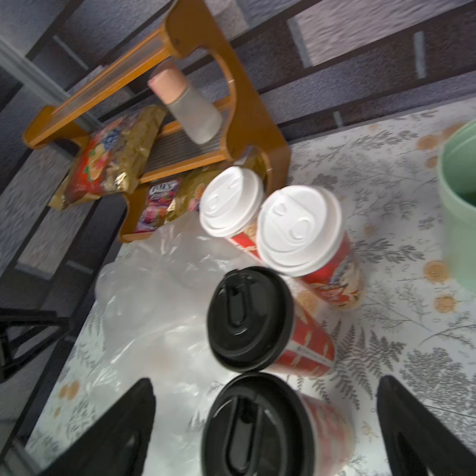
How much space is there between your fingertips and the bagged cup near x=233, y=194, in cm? about 24.6 cm
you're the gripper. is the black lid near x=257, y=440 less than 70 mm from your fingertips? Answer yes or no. yes
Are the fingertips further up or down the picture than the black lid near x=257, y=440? up
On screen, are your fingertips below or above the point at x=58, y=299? below
